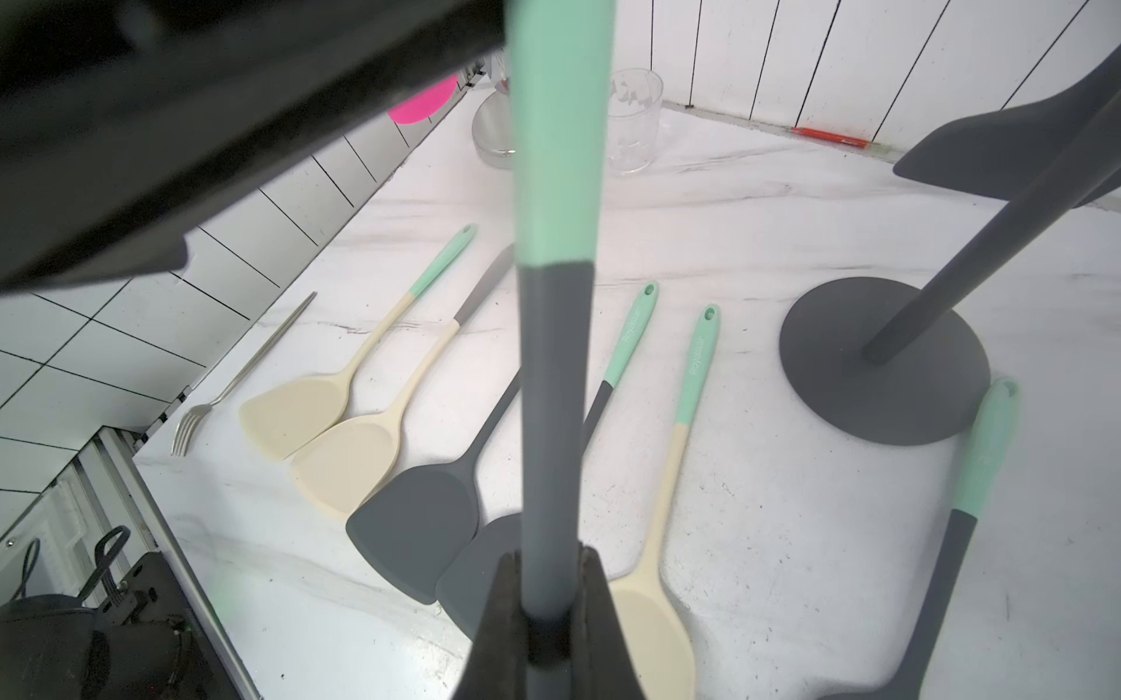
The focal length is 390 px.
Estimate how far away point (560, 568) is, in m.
0.07
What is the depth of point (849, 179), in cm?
39.3
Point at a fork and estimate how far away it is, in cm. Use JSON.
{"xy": [188, 424], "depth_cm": 45.5}
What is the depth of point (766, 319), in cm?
35.5
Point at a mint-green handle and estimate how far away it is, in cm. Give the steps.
Pixel: (461, 239)
Endpoints: (412, 295), (474, 224)
Apparent span = √((474 − 412)² + (295 − 224)²) = 94 px
True span ≈ 11.2 cm
Depth = focal length × true span ÷ apparent span = 390 × 11.2 ÷ 94 = 46.5 cm
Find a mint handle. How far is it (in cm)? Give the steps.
Pixel: (648, 297)
Endpoints: (610, 384), (654, 282)
Apparent span = √((654 − 610)² + (384 − 282)²) = 111 px
True span ≈ 11.1 cm
Depth = focal length × true span ÷ apparent span = 390 × 11.1 ÷ 111 = 39.0 cm
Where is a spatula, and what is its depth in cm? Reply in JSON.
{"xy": [298, 409], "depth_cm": 40.7}
